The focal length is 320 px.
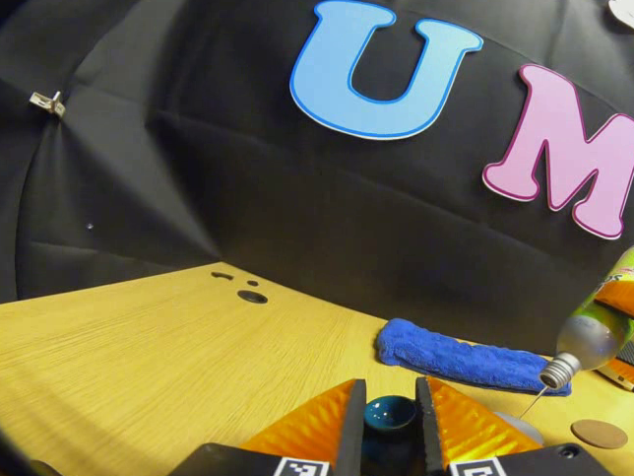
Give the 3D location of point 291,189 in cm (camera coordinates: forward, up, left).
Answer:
(62.8, 10.7, 5.2)

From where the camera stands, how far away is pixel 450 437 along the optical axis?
79 mm

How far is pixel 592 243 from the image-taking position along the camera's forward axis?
1.595 feet

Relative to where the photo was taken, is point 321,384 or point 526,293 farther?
point 526,293

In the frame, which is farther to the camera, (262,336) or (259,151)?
(259,151)

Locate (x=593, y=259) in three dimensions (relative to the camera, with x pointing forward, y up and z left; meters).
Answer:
(0.491, -0.056, -0.580)

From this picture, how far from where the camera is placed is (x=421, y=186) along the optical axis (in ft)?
1.85

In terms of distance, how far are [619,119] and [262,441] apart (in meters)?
0.86

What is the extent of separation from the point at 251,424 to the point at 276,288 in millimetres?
462

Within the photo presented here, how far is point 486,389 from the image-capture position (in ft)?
1.24

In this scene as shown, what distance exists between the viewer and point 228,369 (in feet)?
1.00

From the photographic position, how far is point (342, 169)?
1.949 feet

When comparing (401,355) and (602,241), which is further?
(602,241)

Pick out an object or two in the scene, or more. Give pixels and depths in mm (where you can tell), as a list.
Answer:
- small dark-teal glazed teacup lid (391, 417): 114 mm
- light wooden tabletop (138, 369)

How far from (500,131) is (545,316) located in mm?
467

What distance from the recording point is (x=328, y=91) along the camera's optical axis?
1.842 feet

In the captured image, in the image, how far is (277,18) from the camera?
21.30 inches

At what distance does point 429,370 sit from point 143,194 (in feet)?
2.30
